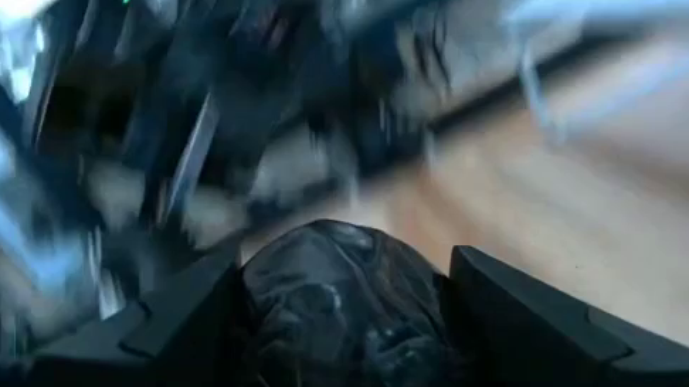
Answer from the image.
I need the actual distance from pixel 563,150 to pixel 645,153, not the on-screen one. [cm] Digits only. 6.6
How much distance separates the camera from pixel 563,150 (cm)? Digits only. 43.0
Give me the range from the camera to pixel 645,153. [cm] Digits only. 37.5
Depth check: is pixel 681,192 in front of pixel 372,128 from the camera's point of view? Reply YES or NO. YES
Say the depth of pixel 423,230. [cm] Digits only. 42.8
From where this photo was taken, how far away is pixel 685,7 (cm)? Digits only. 25.1
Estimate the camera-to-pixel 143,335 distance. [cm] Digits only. 6.2
